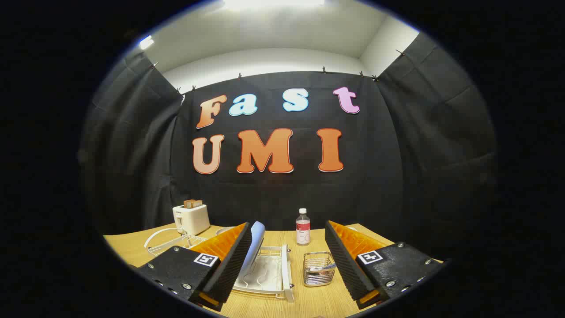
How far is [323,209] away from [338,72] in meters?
1.375

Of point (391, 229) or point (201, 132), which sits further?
point (201, 132)

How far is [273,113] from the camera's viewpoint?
922mm

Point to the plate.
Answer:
(256,247)

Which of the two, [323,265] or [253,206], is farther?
[253,206]

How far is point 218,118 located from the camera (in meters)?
0.945

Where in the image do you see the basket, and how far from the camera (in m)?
(318, 269), 0.246 m

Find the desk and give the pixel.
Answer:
(309, 302)

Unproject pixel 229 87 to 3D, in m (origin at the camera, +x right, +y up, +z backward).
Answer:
(-0.488, 0.756, -1.004)

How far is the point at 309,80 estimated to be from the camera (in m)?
0.978

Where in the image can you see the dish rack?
[269,276]

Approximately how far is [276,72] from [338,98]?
63.5 centimetres

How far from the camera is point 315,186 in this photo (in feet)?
2.679

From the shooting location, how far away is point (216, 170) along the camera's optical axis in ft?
2.856

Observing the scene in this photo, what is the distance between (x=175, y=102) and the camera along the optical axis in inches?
35.58

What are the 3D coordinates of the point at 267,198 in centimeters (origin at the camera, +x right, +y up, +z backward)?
(-11.1, -22.6, -81.8)

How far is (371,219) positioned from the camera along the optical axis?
74.9 cm

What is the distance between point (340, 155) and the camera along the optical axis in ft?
2.764

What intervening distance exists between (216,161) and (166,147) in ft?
1.698

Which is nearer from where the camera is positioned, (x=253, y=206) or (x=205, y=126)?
(x=253, y=206)

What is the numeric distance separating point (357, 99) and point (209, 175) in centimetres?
125.0
